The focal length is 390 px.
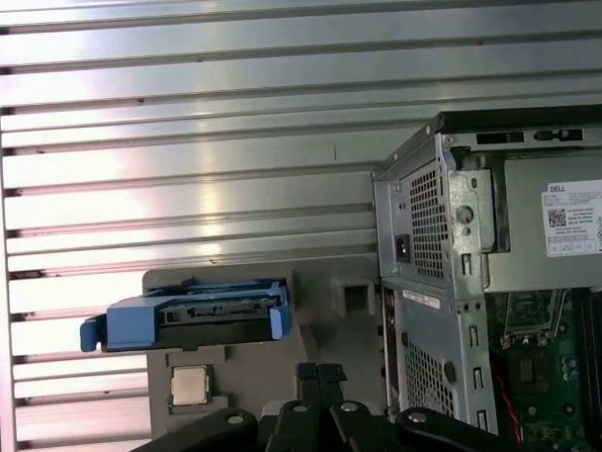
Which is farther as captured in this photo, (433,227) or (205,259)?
(205,259)

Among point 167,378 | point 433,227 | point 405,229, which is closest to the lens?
point 433,227

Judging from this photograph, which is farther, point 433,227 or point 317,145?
point 317,145

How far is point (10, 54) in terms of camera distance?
0.377 metres

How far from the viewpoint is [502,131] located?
0.219m

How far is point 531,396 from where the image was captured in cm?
36.3

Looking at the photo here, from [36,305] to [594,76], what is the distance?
60.0cm

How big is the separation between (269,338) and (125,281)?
215 mm

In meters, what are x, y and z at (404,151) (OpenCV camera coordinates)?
(0.073, -0.052, 0.279)

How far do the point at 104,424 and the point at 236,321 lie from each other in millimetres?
248

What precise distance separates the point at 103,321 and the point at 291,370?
198mm

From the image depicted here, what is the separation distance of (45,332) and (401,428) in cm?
37.9

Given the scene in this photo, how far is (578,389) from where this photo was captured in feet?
1.197

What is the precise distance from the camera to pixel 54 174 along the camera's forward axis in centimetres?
37.4

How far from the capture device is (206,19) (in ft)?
1.276

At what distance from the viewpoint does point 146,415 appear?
364 mm

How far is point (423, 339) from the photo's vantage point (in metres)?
0.264

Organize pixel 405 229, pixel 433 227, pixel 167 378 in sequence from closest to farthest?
pixel 433 227 < pixel 405 229 < pixel 167 378

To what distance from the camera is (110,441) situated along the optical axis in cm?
36.2

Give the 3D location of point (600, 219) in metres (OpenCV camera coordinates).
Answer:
(0.173, -0.004, 0.229)

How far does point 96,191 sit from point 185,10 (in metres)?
0.200

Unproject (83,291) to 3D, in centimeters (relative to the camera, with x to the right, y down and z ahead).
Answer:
(-20.9, 6.3, 36.9)

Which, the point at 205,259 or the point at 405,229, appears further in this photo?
the point at 205,259
